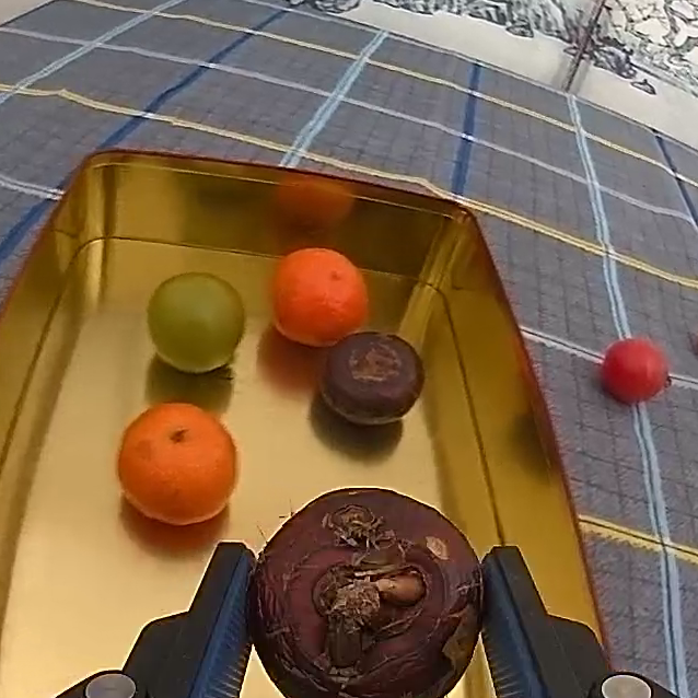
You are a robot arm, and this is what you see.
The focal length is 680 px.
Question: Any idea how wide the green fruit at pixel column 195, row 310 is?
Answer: About 36 mm across.

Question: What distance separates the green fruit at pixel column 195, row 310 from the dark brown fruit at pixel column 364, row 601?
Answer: 159 mm

